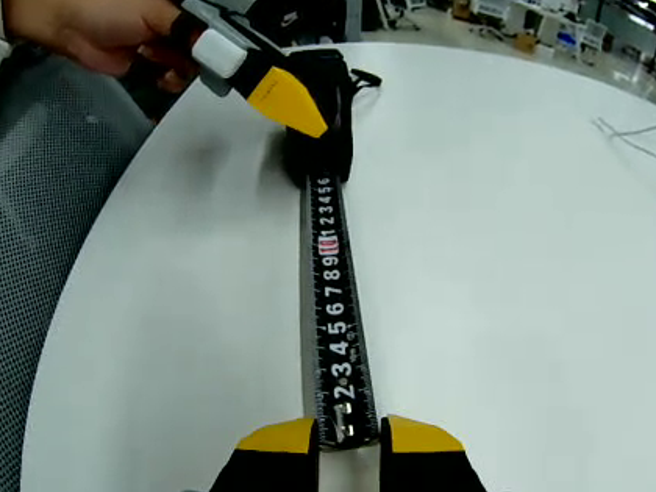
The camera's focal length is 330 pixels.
Estimate how far from the lens the dark blade at (x=336, y=311) is.
15.1 centimetres

How far apart, point to point, are the dark blade at (x=336, y=311) and the case at (x=330, y=122)?
12.5 centimetres

I'm checking: the case at (x=330, y=122) further than 30 centimetres from the camera? Reply YES or NO.
NO

